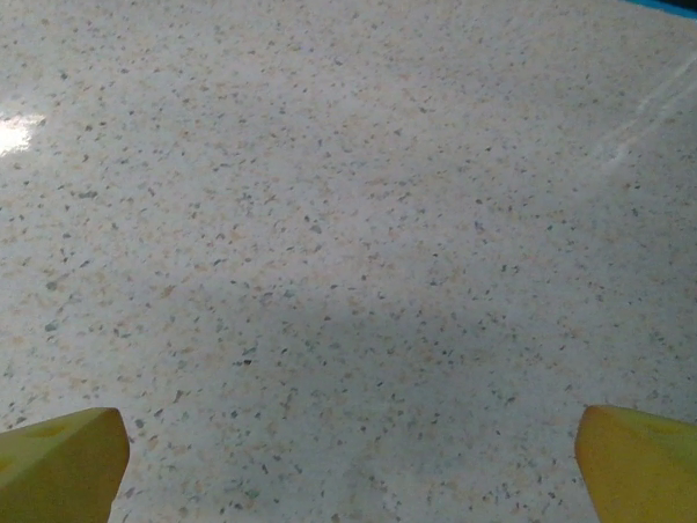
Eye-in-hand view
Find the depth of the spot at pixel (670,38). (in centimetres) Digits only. 36.7
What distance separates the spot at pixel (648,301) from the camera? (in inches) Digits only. 9.2
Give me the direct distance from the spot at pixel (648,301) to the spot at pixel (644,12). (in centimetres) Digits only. 28.5
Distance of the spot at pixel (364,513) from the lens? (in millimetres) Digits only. 161
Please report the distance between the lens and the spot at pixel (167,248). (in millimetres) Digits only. 193
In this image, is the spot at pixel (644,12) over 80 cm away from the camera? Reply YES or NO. NO
